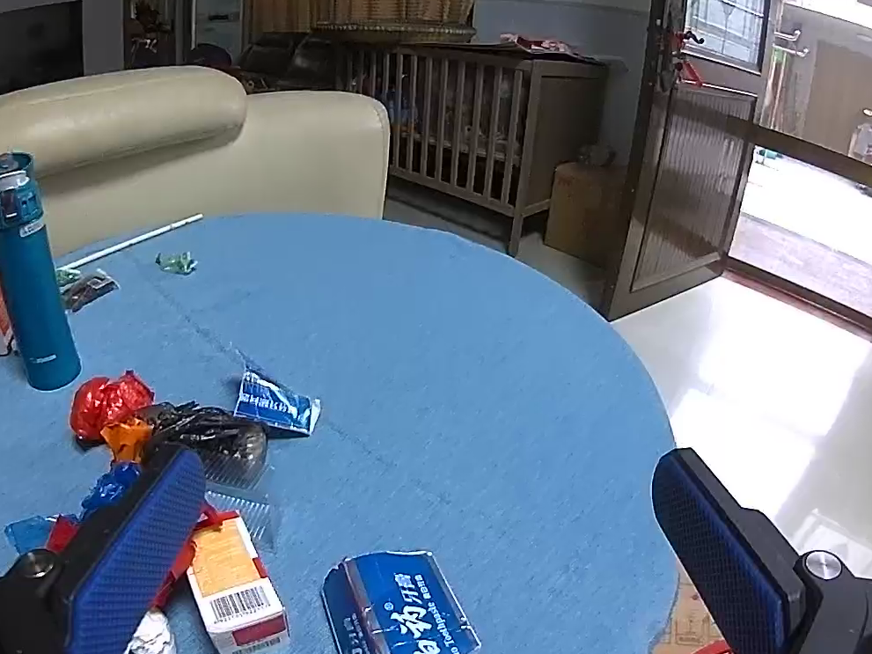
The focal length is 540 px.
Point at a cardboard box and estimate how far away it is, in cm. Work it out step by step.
Position in the image: (583, 194)
Endpoints: (579, 258), (593, 167)
Apparent span = sqrt((593 - 579)^2 + (258 - 167)^2) = 92 px
True span ≈ 40.0 cm
Depth = focal length * true span / apparent span = 540 * 40.0 / 92 = 234.8 cm
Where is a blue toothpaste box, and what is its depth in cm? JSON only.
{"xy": [403, 635], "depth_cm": 25.2}
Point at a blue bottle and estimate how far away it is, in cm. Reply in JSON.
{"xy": [11, 206], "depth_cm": 36.5}
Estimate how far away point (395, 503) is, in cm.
38.9
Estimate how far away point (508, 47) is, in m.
1.953
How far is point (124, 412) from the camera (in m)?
0.393
